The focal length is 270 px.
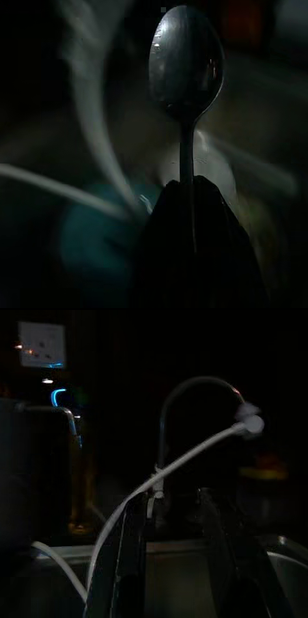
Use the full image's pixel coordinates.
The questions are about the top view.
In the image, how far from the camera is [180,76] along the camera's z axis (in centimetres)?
12.6

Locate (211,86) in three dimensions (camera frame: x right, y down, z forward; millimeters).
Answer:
(28, -33, 127)

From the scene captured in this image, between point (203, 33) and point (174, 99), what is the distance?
3.4cm

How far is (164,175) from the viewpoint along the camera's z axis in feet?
1.797

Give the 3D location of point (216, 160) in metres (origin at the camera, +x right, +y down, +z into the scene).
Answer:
(0.141, 0.014, 0.586)

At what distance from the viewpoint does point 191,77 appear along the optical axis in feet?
0.413

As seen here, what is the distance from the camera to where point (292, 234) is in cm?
43.1

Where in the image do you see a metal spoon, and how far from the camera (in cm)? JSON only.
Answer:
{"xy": [186, 58], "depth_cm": 12.5}

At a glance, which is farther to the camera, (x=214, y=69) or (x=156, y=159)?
(x=156, y=159)

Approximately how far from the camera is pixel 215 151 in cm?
59.7

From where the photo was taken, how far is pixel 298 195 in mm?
472

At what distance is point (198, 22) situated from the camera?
0.126 meters

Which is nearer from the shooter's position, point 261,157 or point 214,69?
point 214,69

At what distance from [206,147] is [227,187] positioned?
0.353 feet

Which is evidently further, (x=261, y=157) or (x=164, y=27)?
(x=261, y=157)

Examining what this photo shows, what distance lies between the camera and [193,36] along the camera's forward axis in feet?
0.408

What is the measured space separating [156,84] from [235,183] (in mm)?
467

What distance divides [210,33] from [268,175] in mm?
460
